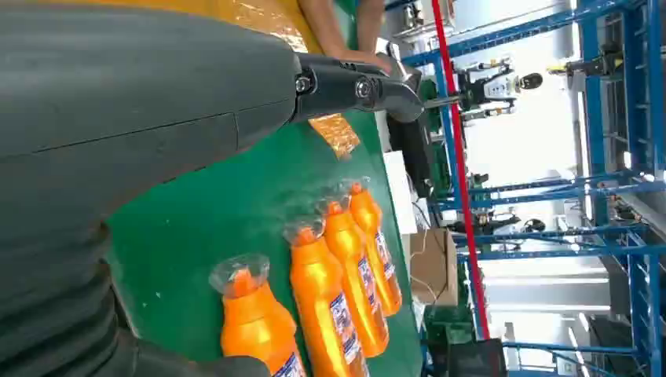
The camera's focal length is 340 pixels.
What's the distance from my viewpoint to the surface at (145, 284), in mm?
284 mm
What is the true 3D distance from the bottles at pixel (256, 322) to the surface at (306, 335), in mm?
155 mm
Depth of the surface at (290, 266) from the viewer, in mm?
476 mm
